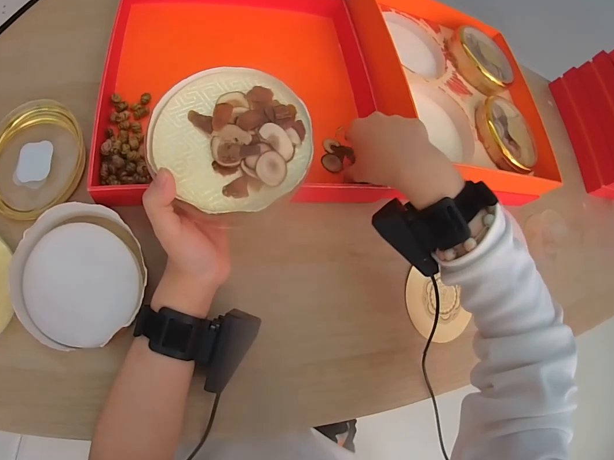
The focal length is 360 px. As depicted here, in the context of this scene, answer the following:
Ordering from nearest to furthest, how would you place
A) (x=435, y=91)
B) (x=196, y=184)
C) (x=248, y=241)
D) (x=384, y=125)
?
(x=196, y=184) → (x=384, y=125) → (x=248, y=241) → (x=435, y=91)

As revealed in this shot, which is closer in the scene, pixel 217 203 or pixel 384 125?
pixel 217 203

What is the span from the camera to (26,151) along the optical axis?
26.3 centimetres

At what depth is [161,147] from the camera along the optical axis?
8.74 inches

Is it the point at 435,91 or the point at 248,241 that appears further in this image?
the point at 435,91

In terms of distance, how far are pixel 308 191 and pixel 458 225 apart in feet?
0.53

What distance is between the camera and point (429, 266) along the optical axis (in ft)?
0.96

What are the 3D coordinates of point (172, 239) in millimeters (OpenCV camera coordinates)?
(-88, 6, 223)

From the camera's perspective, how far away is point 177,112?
0.757 ft

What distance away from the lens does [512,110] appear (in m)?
0.45

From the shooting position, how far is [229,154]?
8.89 inches

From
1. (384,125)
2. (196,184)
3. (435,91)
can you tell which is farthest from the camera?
(435,91)

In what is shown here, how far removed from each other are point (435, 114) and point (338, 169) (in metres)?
0.16

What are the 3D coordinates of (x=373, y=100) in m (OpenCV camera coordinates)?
(0.076, -0.142, 0.371)

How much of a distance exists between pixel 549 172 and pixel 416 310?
0.946ft

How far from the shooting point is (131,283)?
0.857ft

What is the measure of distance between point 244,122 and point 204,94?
0.04m

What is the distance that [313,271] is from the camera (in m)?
0.34

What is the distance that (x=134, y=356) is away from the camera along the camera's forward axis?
230mm

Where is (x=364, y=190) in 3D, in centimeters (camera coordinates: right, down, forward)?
(6.2, -4.3, 38.3)

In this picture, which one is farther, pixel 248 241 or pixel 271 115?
pixel 248 241

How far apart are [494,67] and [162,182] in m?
0.50

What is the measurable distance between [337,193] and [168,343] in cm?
22.3
